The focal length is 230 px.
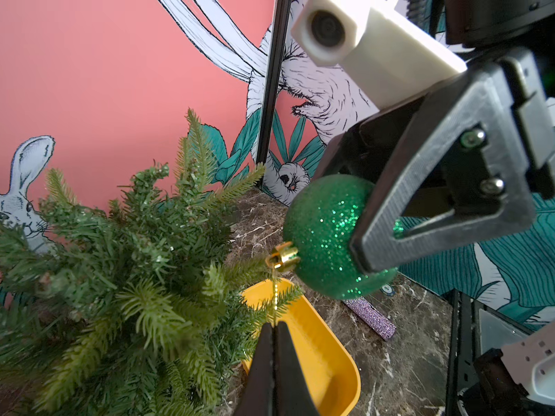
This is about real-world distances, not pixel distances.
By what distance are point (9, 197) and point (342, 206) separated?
22.67 inches

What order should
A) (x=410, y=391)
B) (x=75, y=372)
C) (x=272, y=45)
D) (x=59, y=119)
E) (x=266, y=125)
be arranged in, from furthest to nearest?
1. (x=266, y=125)
2. (x=272, y=45)
3. (x=410, y=391)
4. (x=59, y=119)
5. (x=75, y=372)

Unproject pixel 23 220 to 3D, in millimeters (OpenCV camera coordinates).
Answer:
(-469, 22, 421)

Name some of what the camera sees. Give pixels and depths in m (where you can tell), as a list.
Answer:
- thin gold string (275, 299)
- glittery green ball ornament (325, 230): 0.095 m

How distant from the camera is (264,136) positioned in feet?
2.863

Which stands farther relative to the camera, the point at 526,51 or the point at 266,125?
the point at 266,125

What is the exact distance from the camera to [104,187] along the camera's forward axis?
514 millimetres

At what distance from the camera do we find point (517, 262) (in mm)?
571

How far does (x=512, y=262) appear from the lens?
575 mm

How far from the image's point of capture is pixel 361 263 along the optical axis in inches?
3.58

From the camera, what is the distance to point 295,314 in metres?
0.513

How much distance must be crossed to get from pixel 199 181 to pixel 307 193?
10.1 centimetres

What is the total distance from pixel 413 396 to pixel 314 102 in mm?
713

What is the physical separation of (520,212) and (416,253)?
1.85 inches

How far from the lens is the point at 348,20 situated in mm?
105

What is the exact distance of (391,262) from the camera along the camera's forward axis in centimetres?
9.1

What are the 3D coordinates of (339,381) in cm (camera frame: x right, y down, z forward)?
(11.1, 29.4, 43.0)

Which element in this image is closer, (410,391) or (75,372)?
(75,372)
